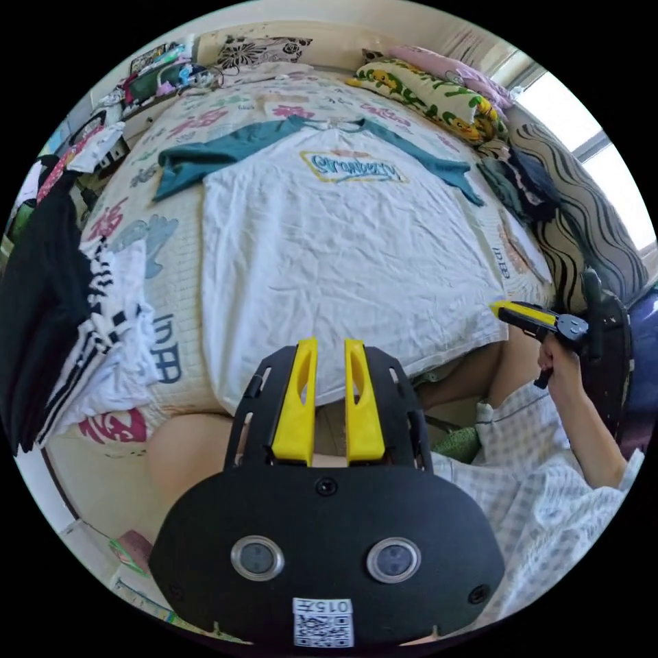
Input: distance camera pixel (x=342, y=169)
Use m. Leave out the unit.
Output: 0.301
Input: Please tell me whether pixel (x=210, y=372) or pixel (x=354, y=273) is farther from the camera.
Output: pixel (x=354, y=273)
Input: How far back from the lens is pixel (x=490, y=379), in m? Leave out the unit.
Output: 0.391
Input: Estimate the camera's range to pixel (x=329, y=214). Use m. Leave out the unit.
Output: 0.272
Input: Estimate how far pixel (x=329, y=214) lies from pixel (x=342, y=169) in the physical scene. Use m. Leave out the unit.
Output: 0.146
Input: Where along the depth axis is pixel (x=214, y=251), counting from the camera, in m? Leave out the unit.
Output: 0.224
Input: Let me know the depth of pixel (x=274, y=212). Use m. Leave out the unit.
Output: 0.253
